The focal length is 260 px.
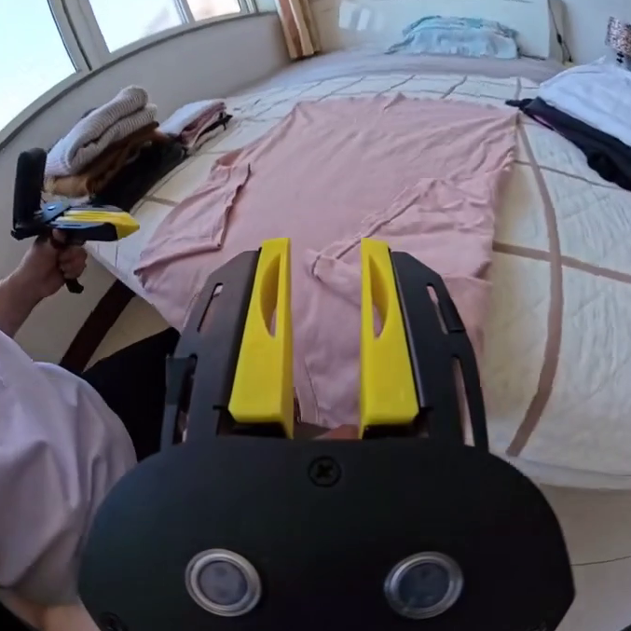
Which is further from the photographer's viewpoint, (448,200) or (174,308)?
(174,308)

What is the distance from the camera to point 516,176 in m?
0.275

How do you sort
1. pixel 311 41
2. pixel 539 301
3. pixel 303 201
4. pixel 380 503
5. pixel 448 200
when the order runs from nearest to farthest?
1. pixel 380 503
2. pixel 539 301
3. pixel 448 200
4. pixel 303 201
5. pixel 311 41

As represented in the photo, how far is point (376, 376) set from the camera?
7.1cm

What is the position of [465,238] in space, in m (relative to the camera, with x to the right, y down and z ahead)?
(0.161, -0.079, 0.243)

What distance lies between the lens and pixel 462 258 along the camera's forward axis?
0.757 ft

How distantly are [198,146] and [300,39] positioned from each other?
1.908 m

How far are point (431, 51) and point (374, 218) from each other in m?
1.793

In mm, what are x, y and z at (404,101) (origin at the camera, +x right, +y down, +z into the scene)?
(234, -554, 508)

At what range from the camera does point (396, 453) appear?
51mm

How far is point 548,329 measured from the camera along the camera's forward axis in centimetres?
18.0

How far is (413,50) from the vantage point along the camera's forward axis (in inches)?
40.98

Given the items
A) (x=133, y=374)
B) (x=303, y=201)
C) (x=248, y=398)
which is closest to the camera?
(x=248, y=398)

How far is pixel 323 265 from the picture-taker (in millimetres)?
285

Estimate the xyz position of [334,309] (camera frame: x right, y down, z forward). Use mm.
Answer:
(19, -5, 262)

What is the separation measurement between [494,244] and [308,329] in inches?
8.78

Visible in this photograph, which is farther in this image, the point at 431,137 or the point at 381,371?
the point at 431,137

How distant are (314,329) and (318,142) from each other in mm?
411

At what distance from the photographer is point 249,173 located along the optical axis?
0.447 m

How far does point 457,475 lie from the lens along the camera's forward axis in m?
0.046

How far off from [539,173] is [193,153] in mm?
902

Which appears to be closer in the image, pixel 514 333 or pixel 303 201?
pixel 514 333

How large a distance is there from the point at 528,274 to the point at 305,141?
1.616ft
